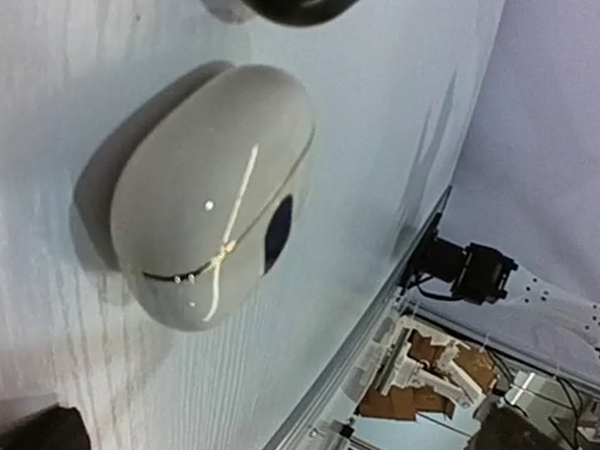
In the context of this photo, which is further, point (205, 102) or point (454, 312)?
point (454, 312)

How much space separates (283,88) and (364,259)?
26.4 cm

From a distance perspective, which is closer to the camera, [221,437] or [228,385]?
[228,385]

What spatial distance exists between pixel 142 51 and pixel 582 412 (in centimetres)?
117.8

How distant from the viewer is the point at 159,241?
0.075 metres

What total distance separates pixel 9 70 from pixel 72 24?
12 millimetres

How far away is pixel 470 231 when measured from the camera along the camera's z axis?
0.948 meters

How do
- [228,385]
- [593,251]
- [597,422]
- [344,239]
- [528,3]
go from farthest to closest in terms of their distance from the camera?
[597,422], [593,251], [528,3], [344,239], [228,385]

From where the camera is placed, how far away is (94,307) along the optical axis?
0.299 ft

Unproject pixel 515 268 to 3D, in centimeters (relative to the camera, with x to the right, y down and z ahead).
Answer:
(32.0, 6.7, 66.6)

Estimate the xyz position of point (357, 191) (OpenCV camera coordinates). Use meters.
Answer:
(0.029, -0.017, 0.244)

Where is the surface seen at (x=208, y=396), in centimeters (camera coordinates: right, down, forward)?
(-3.4, 6.5, 17.2)

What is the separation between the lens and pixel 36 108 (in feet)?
0.198

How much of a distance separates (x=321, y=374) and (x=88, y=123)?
1.171ft

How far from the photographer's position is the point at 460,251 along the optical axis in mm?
723

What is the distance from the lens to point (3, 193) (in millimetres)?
61

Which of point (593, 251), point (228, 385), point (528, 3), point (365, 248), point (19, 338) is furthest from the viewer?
point (593, 251)

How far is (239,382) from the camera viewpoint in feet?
0.649

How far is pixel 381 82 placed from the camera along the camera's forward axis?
20.7 centimetres

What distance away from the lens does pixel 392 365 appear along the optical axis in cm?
157.2

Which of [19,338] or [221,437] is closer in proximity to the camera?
[19,338]

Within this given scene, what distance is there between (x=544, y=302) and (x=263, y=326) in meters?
0.603

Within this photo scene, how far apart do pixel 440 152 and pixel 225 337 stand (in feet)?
1.389
